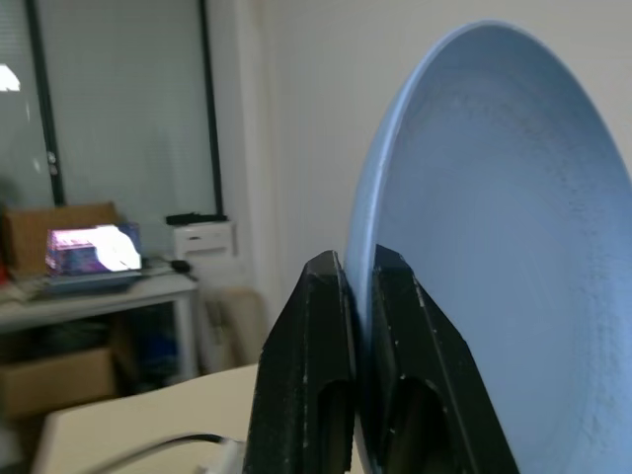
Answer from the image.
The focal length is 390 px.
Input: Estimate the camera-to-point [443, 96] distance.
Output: about 125 millimeters
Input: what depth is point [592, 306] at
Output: about 178 millimeters
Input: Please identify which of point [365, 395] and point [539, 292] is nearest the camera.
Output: point [365, 395]
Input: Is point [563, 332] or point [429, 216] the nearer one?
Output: point [429, 216]
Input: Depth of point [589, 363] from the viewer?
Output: about 170 millimeters
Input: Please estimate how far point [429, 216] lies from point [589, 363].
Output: about 114 millimeters
